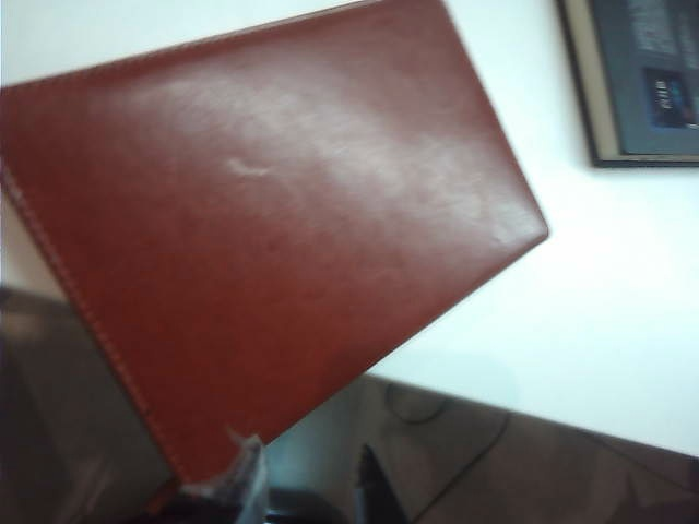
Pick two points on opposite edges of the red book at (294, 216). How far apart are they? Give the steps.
Real size: about 14.5 cm
Opposite edges: (191, 44), (380, 358)
Apparent size = sqrt((380 - 191)^2 + (358 - 44)^2) = 366 px
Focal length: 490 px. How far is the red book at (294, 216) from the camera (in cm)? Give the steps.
Distance from the camera = focal length * real size / apparent size = 490 * 14.5 / 366 = 19.4 cm
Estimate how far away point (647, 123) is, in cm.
33.1
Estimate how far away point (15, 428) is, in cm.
76.1
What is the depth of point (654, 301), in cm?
34.5
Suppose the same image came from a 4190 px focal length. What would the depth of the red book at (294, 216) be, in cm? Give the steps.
Distance from the camera = focal length * real size / apparent size = 4190 * 14.5 / 366 = 166.0 cm
